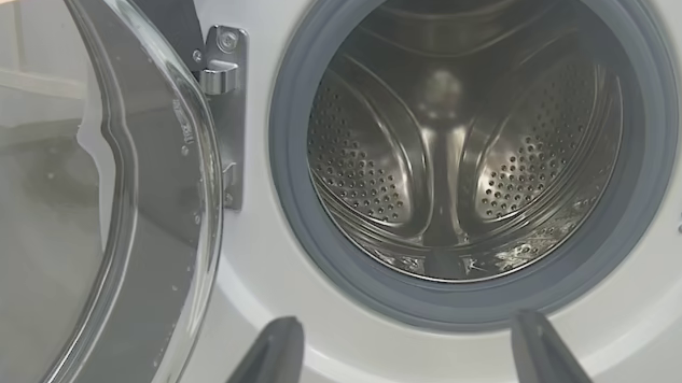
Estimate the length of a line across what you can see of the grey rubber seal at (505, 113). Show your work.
Actual size: about 30.8 cm
Edges: (275, 185), (671, 62)
Size in the image = sqrt((671 - 275)^2 + (185 - 62)^2) = 415 px
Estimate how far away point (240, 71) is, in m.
0.370
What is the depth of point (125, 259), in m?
0.290
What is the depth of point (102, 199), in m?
0.279
